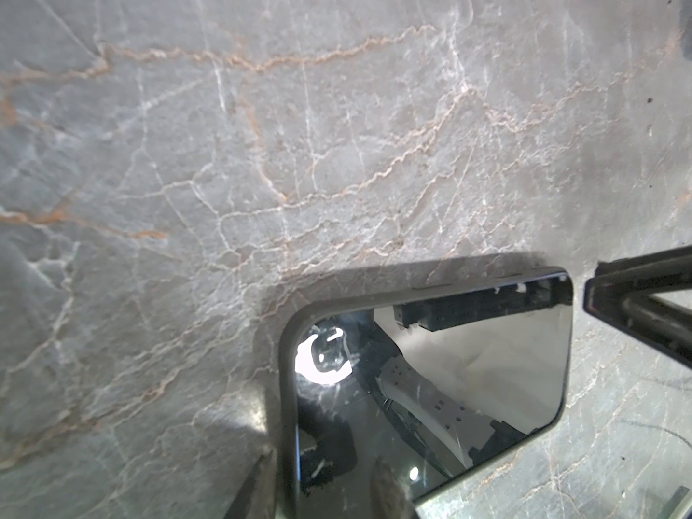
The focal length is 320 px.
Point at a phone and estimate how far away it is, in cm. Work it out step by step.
Pixel: (424, 379)
Edges: (412, 289), (442, 488)
Size in pixels = √((442 − 412)² + (488 − 289)²) = 201 px
Actual size ≈ 7.2 cm
Depth = focal length × actual size / size in pixels = 320 × 7.2 / 201 = 11.5 cm
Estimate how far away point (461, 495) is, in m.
0.144
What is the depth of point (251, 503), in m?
0.073
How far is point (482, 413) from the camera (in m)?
0.130
